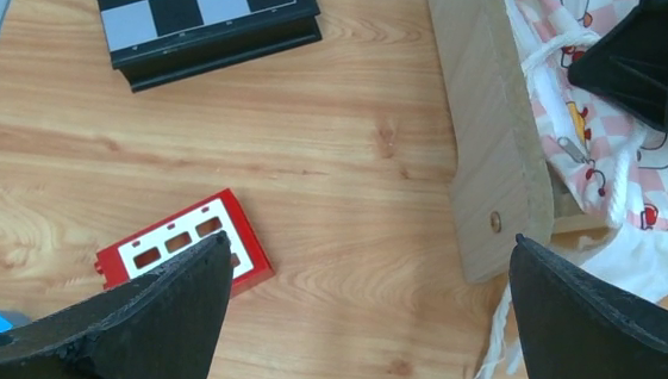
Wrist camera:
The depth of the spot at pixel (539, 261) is 120 millimetres.
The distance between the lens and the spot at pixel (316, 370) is 354 millimetres.
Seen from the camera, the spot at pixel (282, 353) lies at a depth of 358 millimetres.
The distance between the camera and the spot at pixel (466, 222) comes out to 346 millimetres.
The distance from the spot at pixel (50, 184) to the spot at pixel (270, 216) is 166 millimetres.
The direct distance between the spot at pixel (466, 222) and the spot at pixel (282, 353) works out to 155 millimetres.
